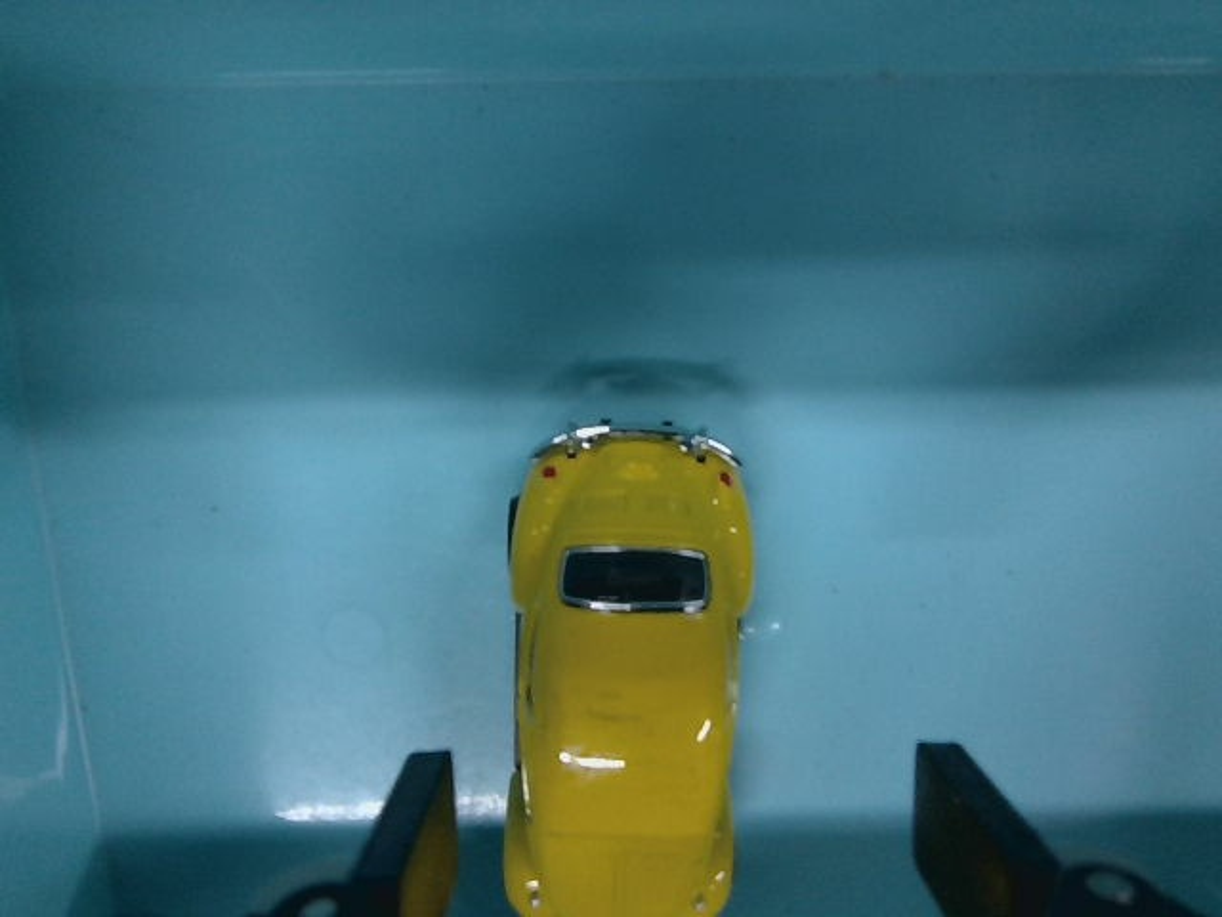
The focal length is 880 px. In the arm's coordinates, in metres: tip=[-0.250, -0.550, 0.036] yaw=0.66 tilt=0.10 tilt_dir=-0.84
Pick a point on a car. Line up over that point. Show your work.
Car: pixel (631, 520)
Going straight down, the gripper lands at: (682, 784)
Gap right in the image ≈ -0.008 m
Gap up in the image ≈ 0.049 m
Image right, in the arm's axes = (cos(yaw), sin(yaw)) = (cos(0.66), sin(0.66)) = (0.790, 0.613)
Image up, in the arm's axes = (-sin(yaw), cos(yaw)) = (-0.613, 0.790)
Move = gap right * image right + gap up * image up = -0.008 * (0.790, 0.613) + 0.049 * (-0.613, 0.790) = (-0.036, 0.034) m
Target = tip + move = (-0.250, -0.550) + (-0.036, 0.034) = (-0.286, -0.516) m
Length of the move = sqrt((-0.036)^2 + 0.034^2) = 0.050 m
Lined up already (within 0.02 m)? 0.050 >= 0.02, so no
